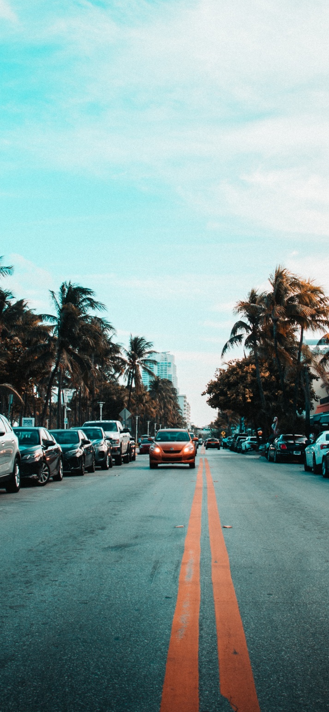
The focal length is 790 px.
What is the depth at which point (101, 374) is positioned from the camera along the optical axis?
2360 inches

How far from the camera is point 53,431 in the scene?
83.9 feet

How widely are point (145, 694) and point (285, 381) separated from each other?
5288 centimetres

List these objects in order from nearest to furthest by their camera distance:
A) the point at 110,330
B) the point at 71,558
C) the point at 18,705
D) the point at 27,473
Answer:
the point at 18,705
the point at 71,558
the point at 27,473
the point at 110,330

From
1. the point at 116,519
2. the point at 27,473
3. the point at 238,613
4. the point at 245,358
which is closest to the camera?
the point at 238,613

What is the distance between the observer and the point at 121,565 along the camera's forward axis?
289 inches

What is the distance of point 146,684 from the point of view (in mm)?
4007

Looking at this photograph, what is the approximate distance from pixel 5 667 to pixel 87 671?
463mm

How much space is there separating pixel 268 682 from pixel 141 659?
2.55 feet

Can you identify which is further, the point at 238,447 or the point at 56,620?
the point at 238,447

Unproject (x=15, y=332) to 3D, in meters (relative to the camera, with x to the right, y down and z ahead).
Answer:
(-9.65, -1.50, 52.10)

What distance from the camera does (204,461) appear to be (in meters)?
36.9

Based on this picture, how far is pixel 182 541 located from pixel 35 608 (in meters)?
3.38

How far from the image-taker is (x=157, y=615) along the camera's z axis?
5.45 meters

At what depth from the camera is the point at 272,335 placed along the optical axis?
51875 millimetres

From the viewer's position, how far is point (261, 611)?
18.1 feet

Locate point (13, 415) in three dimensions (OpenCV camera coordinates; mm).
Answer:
(-12047, 4770, 63983)

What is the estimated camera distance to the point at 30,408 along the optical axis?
65808mm

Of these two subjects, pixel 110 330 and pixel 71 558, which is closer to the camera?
pixel 71 558

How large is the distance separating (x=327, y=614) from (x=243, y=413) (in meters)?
66.2

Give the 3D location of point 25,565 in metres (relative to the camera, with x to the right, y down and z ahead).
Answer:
(-1.27, 1.92, 7.37)

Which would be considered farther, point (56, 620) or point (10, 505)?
point (10, 505)

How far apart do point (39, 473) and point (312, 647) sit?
580 inches
